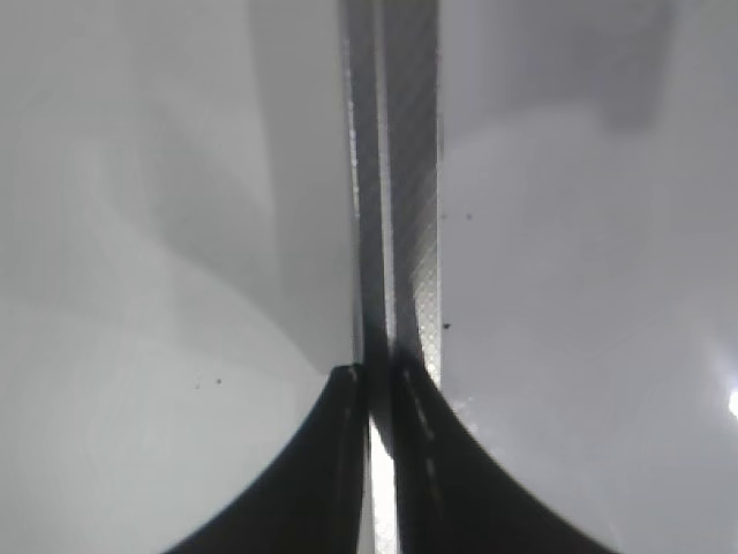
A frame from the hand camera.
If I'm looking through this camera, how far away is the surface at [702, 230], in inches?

I'd estimate 4.4 inches.

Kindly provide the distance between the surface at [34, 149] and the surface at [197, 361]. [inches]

Straight line: 2.0 inches.

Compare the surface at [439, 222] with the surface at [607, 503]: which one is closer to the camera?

It looks like the surface at [439, 222] is nearer.

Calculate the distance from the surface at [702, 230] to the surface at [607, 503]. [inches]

2.7 inches or so.

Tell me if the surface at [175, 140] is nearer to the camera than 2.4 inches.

No

